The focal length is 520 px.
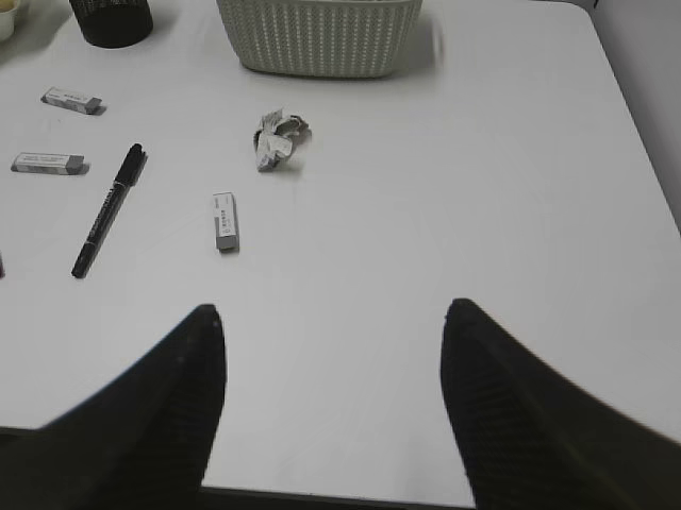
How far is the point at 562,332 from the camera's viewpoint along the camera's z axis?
372mm

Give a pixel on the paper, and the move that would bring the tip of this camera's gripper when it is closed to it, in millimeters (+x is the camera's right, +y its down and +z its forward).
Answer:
(279, 136), offset (-54, -112, 337)

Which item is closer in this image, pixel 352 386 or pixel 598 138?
pixel 352 386

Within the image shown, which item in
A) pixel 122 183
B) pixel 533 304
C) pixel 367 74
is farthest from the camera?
pixel 367 74

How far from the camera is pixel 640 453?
6.5 centimetres

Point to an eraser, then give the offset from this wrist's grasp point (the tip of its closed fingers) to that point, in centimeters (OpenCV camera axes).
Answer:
(225,222), offset (-9.2, -3.6, 29.1)

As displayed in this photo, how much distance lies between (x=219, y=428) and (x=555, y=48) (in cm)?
52.1

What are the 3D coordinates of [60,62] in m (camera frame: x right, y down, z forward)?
(-0.293, -0.180, 0.546)

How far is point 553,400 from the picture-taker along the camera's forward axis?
0.080 m

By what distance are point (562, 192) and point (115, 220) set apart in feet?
1.230

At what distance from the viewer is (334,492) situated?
1.005 ft

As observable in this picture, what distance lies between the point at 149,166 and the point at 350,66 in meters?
0.218

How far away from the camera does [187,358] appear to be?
0.303ft

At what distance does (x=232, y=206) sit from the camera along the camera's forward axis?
0.424m

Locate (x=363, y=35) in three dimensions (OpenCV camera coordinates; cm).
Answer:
(2.0, -18.9, 49.5)

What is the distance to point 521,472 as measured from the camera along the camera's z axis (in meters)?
0.079

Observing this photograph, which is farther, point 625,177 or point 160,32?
point 160,32

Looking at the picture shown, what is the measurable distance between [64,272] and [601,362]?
1.279 ft

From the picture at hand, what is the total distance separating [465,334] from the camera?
0.339ft
